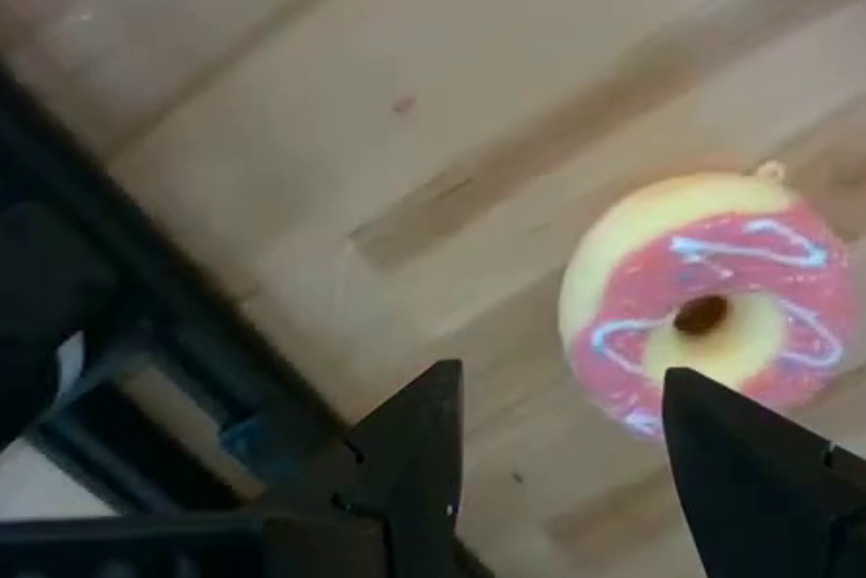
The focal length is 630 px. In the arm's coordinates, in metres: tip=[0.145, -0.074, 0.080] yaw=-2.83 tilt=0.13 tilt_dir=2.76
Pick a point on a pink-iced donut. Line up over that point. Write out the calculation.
Pink-iced donut: at (710, 306)
Going straight down, the gripper lands at: (518, 214)
Error right in the image ~ 0.057 m
Error up in the image ~ -0.023 m
Image right, in the arm's axes = (cos(yaw), sin(yaw)) = (cos(-2.83), sin(-2.83)) = (-0.952, -0.307)
Image up, in the arm's axes = (-sin(yaw), cos(yaw)) = (0.307, -0.952)
Move = error right * image right + error up * image up = 0.057 * (-0.952, -0.307) + (-0.023) * (0.307, -0.952) = (-0.061, 0.004) m
New position = tip + move = (0.145, -0.074) + (-0.061, 0.004) = (0.084, -0.070) m
Length of the move = sqrt((-0.061)**2 + 0.004**2) = 0.061 m
Lined up to begin with (within 0.02 m)? 0.061 >= 0.02, so no
